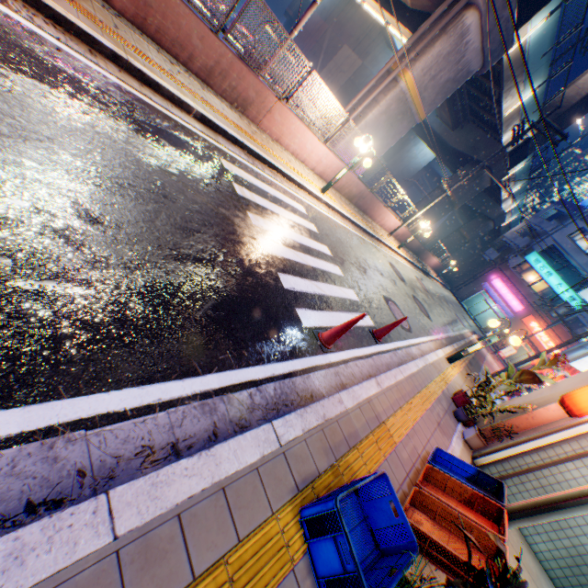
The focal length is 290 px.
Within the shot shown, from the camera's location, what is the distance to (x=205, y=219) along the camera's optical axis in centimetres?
430

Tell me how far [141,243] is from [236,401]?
1.90 metres

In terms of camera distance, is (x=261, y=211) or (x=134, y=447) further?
(x=261, y=211)

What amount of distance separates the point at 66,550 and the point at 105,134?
419 cm

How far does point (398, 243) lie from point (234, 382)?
68.6 ft

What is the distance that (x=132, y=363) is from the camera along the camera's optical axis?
2.28 m

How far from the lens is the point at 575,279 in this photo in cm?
3284

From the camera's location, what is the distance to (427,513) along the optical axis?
3.38 metres

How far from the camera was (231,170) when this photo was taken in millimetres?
6207

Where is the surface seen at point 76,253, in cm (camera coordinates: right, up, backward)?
(-183, 34, -248)

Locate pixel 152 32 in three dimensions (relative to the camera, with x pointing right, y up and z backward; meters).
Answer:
(-3.06, 5.63, -6.33)

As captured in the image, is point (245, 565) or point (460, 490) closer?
point (245, 565)

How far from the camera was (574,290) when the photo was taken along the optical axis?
32406 millimetres

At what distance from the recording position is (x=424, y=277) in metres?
23.7

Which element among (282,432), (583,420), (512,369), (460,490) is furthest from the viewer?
(512,369)

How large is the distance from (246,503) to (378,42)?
31350 millimetres

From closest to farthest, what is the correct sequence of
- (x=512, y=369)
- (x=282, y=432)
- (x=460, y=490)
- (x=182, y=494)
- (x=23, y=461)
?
(x=23, y=461), (x=182, y=494), (x=282, y=432), (x=460, y=490), (x=512, y=369)

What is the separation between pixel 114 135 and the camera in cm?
384

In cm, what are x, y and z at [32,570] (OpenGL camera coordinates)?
(-110, -117, -124)

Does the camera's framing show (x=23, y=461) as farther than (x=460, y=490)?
No

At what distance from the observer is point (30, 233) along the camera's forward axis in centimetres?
229

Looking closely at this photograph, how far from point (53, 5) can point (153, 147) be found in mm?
2385

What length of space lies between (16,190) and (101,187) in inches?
31.6
